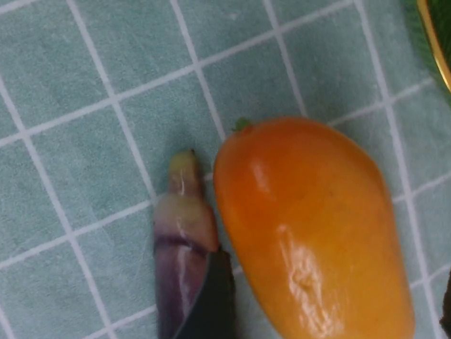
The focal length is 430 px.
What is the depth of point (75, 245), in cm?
18.8
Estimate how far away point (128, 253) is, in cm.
19.4
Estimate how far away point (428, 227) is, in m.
0.23
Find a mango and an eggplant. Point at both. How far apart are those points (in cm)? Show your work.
Mango: pixel (302, 214), depth ≈ 15.1 cm
Eggplant: pixel (183, 238), depth ≈ 16.9 cm
Offset in the image plane ≈ 4.2 cm
Depth offset = 16.9 - 15.1 = 1.8 cm
Total distance = sqrt(offset in the image plane^2 + depth offset^2) = sqrt(4.2^2 + 1.8^2) = 4.6 cm
